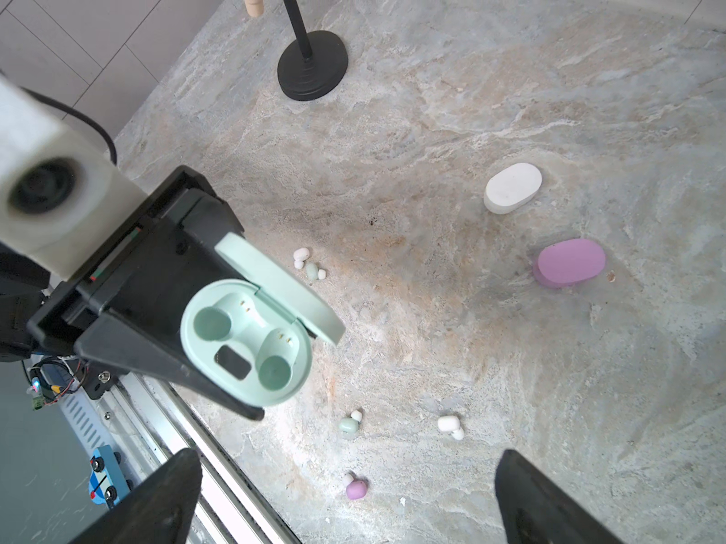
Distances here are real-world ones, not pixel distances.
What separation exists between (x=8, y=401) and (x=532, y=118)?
33.10 inches

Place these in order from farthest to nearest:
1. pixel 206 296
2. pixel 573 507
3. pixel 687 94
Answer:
pixel 687 94 > pixel 206 296 > pixel 573 507

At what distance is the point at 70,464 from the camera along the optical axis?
1.229ft

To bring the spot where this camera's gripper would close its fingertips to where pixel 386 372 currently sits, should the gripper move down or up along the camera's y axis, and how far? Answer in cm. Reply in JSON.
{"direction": "down", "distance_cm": 5.2}

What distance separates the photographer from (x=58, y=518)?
355mm

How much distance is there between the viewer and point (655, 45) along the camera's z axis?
40.2 cm

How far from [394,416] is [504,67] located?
44.2cm

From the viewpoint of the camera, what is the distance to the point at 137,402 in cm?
38.7

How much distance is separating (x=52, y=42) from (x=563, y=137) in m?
0.793

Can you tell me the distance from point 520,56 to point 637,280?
0.303 m

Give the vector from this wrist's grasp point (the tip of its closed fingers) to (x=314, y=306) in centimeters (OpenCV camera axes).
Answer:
(-1.5, -4.2, 3.4)

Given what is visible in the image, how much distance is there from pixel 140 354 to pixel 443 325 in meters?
0.293

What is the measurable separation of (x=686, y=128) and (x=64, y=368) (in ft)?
2.762

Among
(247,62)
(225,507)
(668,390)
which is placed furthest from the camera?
(247,62)

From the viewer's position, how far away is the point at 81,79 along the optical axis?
1.781 feet

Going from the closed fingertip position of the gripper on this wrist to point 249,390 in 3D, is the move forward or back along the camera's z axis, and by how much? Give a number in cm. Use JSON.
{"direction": "forward", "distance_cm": 2.8}

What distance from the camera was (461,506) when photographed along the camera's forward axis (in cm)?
29.4

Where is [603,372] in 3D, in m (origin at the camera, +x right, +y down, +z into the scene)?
(0.234, 0.092, 0.309)

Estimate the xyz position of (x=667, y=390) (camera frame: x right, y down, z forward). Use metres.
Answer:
(0.281, 0.103, 0.296)

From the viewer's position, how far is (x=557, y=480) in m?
0.288

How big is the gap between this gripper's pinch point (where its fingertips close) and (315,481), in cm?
28.5

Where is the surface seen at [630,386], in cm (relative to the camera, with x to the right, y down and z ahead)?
(25.3, 10.2, 30.2)

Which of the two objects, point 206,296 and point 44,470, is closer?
point 206,296

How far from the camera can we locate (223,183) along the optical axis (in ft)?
1.560

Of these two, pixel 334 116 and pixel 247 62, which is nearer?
pixel 334 116

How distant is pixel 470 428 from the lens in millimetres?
314

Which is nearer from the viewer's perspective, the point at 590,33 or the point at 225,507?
the point at 225,507
